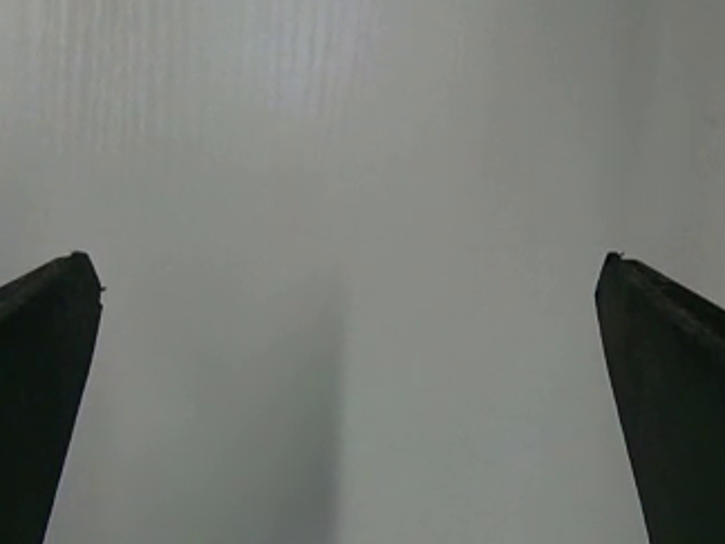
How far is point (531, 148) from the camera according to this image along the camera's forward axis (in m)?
0.286

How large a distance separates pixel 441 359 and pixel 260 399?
2.37 inches

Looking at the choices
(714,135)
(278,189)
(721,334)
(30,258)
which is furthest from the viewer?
(714,135)

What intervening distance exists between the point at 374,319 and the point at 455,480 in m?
0.061

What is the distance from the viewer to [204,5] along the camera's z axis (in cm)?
22.8

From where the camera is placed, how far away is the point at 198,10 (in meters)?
0.227

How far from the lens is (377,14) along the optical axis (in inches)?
9.96

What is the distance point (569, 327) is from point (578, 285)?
0.015 meters

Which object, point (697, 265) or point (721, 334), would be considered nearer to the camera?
point (721, 334)

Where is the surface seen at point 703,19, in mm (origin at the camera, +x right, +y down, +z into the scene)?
(129, -95, 320)

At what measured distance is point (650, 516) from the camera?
0.128 metres

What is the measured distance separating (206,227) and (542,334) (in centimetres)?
12.2

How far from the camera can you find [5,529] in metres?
0.121

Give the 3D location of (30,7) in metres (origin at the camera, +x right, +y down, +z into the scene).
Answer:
(-0.081, -0.064, 0.208)

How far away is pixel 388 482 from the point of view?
0.272m

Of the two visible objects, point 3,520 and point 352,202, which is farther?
point 352,202

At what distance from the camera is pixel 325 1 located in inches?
9.63

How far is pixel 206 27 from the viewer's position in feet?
0.752

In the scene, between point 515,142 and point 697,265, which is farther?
point 697,265

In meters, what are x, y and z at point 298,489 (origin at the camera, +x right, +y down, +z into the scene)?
(-0.018, 0.061, 0.258)

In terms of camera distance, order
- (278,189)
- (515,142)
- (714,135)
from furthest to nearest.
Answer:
(714,135)
(515,142)
(278,189)

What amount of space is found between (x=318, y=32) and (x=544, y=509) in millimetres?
175

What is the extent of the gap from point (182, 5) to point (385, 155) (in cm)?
7.3
